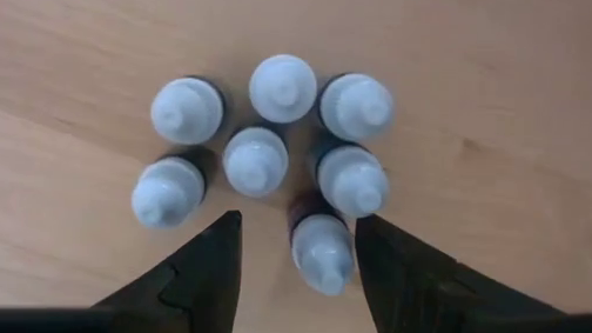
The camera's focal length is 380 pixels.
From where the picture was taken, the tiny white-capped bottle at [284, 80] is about 90 mm away.
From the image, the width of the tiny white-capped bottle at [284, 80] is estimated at 17 mm.
